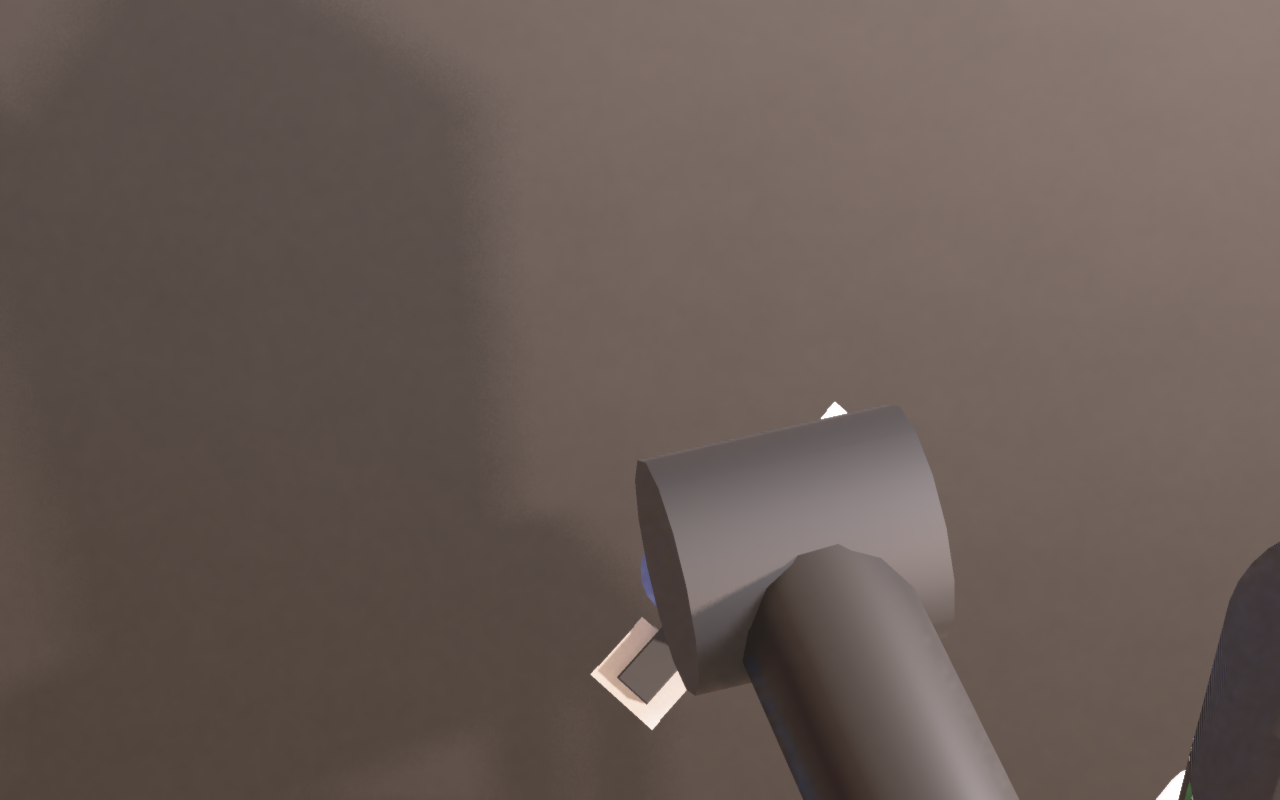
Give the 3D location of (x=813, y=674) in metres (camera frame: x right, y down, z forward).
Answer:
(0.040, 0.063, 0.730)

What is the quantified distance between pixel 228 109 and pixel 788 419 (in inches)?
13.13

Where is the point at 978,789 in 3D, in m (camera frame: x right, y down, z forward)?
(0.076, 0.087, 0.705)

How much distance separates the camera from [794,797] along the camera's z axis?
187.1 centimetres

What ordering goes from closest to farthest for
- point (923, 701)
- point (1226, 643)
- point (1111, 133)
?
point (923, 701), point (1226, 643), point (1111, 133)

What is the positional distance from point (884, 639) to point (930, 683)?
0.049 feet

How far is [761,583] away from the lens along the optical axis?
747 mm

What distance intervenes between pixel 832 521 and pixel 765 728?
107.0cm

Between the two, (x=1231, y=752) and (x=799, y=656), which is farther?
(x=1231, y=752)

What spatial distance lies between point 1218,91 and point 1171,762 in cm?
57.2

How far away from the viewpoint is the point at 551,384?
1.555m

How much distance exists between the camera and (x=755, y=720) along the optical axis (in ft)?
5.913

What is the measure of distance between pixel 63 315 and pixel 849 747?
2.924 ft

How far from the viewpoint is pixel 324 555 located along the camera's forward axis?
1693 millimetres

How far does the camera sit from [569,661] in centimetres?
176.4

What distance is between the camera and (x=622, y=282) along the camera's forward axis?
1.486 metres

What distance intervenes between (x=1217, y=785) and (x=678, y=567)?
10.32 inches

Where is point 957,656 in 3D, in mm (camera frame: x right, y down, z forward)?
(174, 141, 1733)

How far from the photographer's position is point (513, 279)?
149.0 centimetres

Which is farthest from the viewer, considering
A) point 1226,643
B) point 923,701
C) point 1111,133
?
point 1111,133

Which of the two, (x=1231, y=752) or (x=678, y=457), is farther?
(x=1231, y=752)

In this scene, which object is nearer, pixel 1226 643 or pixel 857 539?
pixel 857 539

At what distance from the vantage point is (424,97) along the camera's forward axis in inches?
54.71
